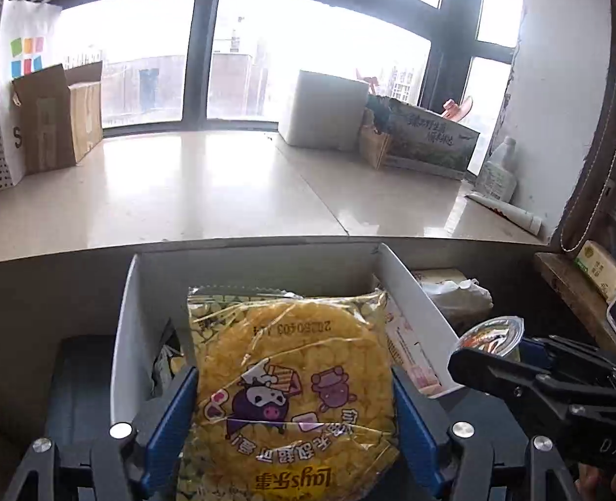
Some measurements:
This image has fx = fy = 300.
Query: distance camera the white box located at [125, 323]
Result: 20.2 cm.
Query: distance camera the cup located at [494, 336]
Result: 15.8 cm.
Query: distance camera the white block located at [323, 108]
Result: 61.2 cm.
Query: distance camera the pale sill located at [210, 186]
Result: 40.4 cm.
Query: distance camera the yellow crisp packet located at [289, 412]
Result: 9.1 cm.
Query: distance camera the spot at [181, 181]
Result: 40.9 cm.
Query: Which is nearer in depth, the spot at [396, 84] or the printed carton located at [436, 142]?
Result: The printed carton located at [436, 142].
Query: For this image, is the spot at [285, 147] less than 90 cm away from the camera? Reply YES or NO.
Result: YES.
